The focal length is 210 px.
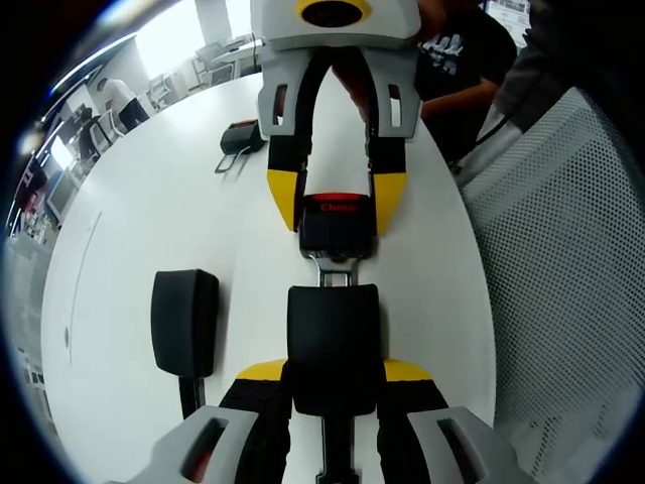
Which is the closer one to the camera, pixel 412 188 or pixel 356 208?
pixel 356 208

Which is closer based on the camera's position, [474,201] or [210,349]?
[210,349]

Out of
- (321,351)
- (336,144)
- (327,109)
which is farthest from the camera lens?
(327,109)

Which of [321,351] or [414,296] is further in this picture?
[414,296]

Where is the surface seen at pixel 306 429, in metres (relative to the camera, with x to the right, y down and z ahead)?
(-0.016, 0.111, 0.105)

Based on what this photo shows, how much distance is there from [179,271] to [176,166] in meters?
0.197

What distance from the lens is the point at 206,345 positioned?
4.58 inches

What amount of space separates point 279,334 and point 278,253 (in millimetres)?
59

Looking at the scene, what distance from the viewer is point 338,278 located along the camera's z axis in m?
0.146

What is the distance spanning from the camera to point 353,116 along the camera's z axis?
23.3 cm

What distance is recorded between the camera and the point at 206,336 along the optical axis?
11.8cm

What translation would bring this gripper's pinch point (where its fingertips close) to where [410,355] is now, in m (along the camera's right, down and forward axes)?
(0.048, 0.006, 0.007)

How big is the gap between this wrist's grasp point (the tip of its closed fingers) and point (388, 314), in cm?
4.5

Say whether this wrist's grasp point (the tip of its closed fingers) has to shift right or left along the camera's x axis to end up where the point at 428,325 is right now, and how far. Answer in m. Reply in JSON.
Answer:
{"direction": "right", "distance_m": 0.063}

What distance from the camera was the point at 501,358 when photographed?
126mm

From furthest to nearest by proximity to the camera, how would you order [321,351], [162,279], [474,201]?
[474,201] > [162,279] > [321,351]

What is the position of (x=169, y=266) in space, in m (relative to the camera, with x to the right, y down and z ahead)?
(-0.149, 0.008, 0.155)

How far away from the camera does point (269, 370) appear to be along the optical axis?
8.8cm

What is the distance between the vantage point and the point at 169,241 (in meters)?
0.166

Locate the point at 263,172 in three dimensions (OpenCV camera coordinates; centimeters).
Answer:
(-6.8, -8.4, 19.3)

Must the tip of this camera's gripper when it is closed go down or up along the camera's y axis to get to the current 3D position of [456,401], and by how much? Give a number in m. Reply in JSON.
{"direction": "down", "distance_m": 0.042}

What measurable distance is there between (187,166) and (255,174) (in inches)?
4.59

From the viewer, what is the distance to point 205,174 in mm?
200

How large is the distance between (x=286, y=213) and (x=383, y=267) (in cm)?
7.8

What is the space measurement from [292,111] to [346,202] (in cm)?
7.1

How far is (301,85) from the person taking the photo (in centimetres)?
9.7

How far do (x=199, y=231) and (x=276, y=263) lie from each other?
3.46 inches
